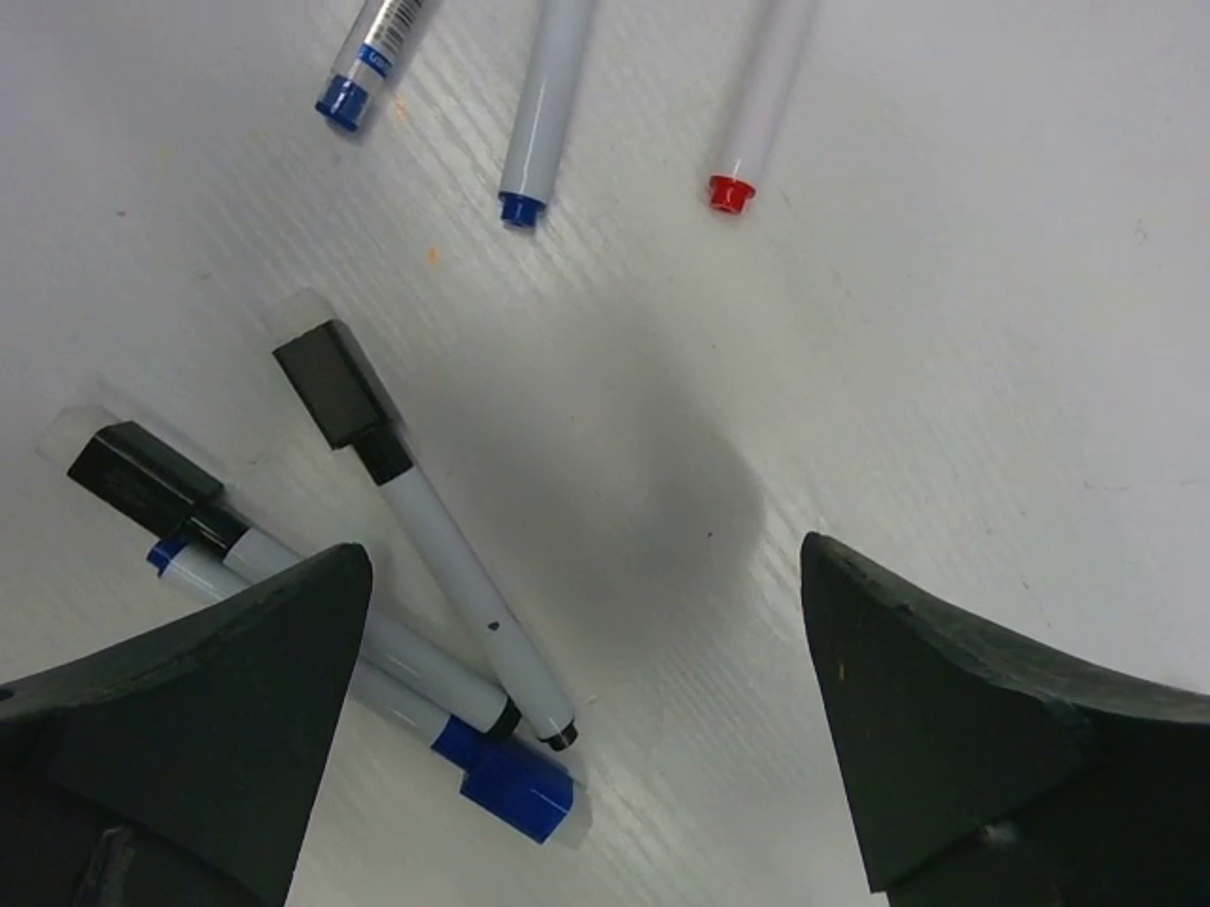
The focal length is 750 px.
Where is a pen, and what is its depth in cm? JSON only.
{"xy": [556, 57], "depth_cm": 14.3}
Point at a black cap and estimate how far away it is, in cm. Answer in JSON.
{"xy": [326, 367], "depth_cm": 14.3}
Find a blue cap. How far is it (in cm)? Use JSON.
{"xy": [518, 785], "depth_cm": 16.1}
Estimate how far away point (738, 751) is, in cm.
17.7
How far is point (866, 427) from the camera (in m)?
0.17
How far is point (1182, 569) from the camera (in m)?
0.18
